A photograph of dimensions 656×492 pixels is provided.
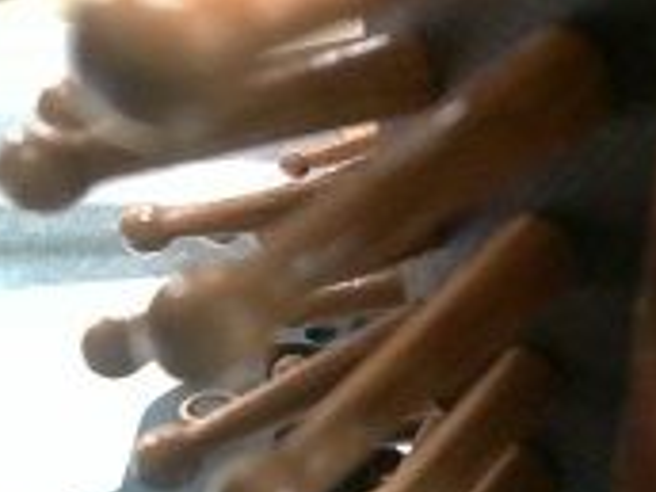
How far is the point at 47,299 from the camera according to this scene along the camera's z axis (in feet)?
1.150

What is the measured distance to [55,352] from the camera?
12.79 inches

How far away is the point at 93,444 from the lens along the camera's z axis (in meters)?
0.285

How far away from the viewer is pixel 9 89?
1440mm

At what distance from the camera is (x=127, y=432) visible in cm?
29.1

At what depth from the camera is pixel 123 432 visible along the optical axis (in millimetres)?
291

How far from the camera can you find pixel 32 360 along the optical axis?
318 millimetres

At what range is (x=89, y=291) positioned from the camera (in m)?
0.363

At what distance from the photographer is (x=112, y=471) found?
0.275 m
